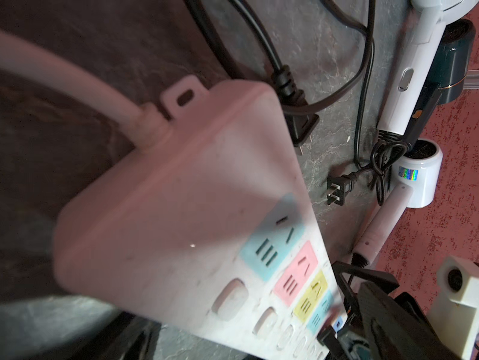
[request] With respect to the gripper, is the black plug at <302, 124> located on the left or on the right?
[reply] Right.
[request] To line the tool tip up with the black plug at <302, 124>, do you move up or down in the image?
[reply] Up.
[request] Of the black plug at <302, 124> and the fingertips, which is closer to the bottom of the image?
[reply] The fingertips.
